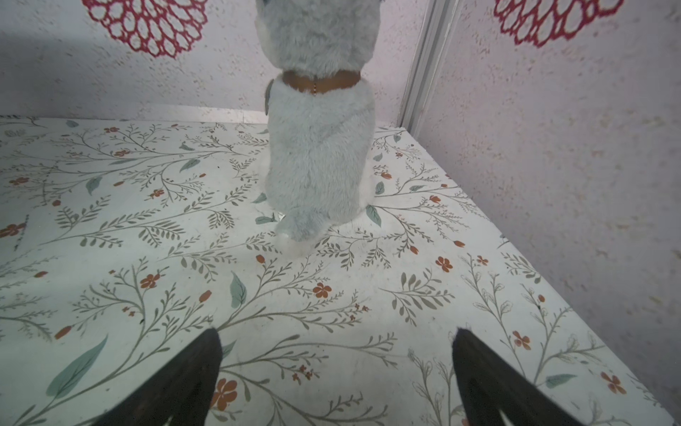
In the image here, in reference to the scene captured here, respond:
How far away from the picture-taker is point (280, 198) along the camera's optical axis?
0.233 m

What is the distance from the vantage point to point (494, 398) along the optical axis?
7.3 cm

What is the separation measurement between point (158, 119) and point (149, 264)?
1.121 ft

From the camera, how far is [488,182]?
0.355 m

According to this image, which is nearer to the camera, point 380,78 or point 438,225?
point 438,225

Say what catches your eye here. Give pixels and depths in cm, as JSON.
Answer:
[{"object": "grey plush dog", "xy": [320, 154], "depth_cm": 21.1}]

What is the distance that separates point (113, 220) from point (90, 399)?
0.153 m

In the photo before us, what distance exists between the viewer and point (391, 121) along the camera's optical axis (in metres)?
0.533

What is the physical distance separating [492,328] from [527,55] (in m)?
0.306

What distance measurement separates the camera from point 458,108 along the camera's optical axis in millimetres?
408

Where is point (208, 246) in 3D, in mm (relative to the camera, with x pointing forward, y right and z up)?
(223, -121, -33)

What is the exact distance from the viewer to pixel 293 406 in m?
0.146

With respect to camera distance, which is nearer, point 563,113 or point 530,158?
point 563,113

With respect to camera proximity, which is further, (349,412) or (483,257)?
(483,257)

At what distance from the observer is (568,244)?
0.853ft

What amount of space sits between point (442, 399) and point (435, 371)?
1.6 cm

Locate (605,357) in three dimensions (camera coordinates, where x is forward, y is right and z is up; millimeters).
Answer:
(190, 215, -111)

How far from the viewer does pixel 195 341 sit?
8.3 centimetres
